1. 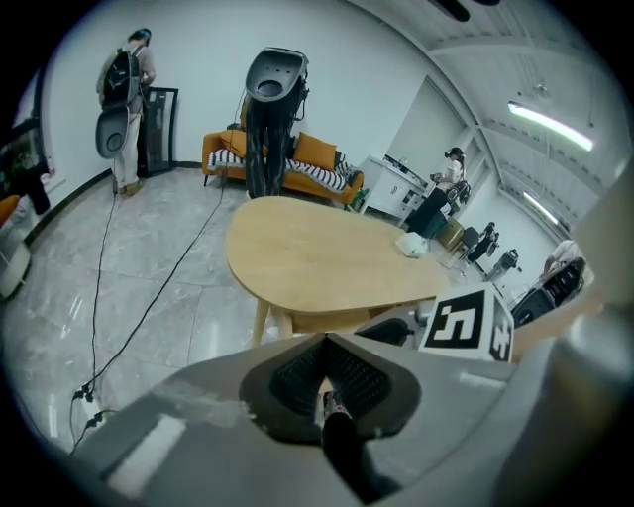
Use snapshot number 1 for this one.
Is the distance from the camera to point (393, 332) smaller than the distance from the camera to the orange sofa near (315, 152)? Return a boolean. true
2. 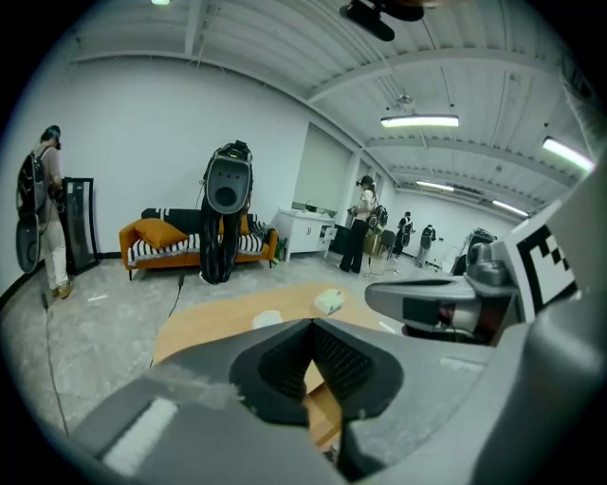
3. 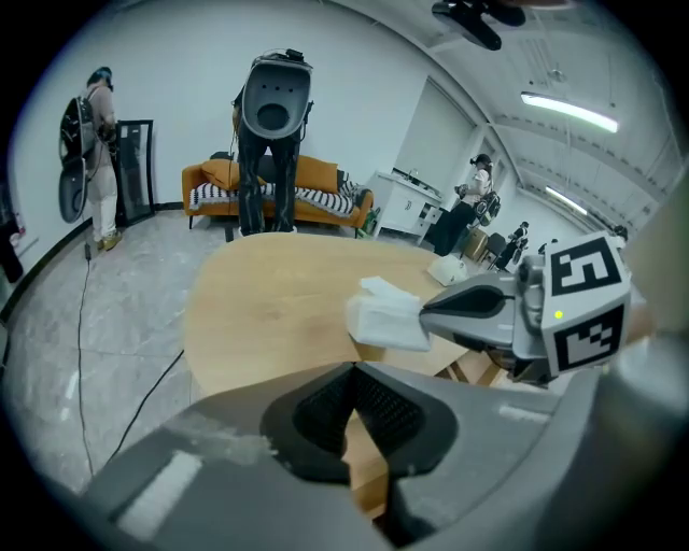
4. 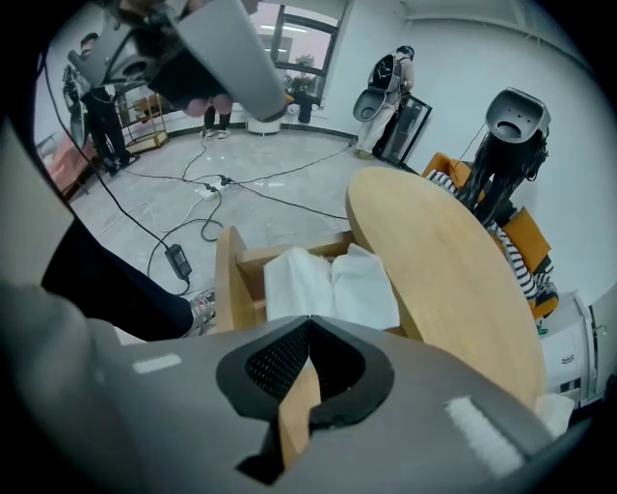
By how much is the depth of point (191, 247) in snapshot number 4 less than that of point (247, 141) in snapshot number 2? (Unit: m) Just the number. 1.10
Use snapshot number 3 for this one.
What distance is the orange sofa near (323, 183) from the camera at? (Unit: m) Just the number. 1.57
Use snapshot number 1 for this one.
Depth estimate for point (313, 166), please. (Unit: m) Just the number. 1.56
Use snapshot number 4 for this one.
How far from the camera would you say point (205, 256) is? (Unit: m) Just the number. 0.56
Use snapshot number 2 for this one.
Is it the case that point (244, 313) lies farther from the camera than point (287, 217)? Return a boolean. false
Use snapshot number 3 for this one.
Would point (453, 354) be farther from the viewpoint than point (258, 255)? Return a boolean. false
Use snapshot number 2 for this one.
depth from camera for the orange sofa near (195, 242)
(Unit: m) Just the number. 1.25
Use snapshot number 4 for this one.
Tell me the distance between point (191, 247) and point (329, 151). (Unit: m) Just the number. 1.75
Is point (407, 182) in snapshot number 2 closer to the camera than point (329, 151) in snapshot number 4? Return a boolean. false
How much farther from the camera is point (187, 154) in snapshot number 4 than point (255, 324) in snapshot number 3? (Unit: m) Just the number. 0.86
